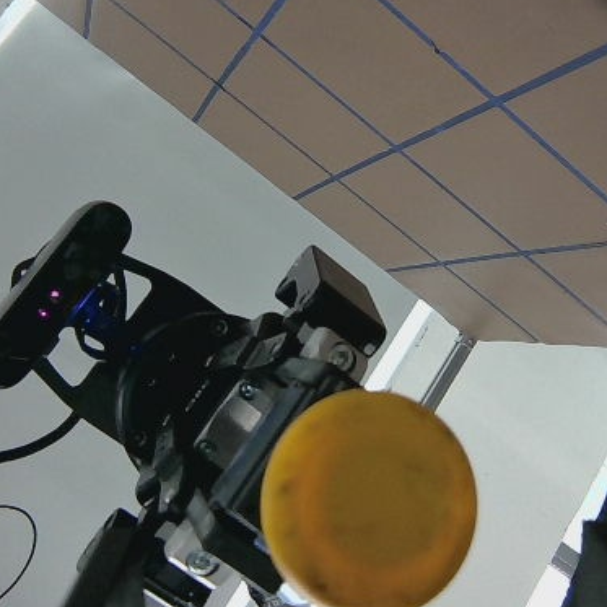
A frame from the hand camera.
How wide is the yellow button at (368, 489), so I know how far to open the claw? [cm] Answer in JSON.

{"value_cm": 4}

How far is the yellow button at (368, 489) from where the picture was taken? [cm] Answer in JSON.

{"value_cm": 14}

